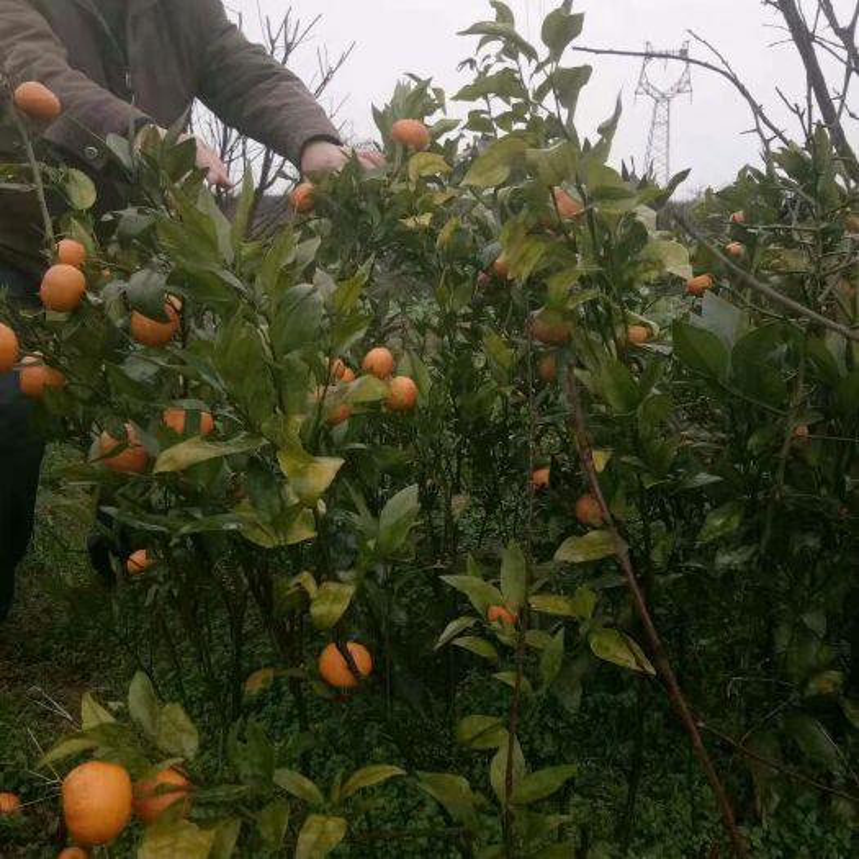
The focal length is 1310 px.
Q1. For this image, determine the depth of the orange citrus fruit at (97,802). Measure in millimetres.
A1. Roughly 932 mm.

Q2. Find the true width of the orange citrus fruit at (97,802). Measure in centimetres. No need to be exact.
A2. The orange citrus fruit at (97,802): about 5 cm.

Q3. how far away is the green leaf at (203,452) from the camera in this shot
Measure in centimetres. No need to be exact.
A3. I'd estimate 100 cm.

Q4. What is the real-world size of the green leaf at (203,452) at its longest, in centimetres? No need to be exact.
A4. Approximately 8 cm.

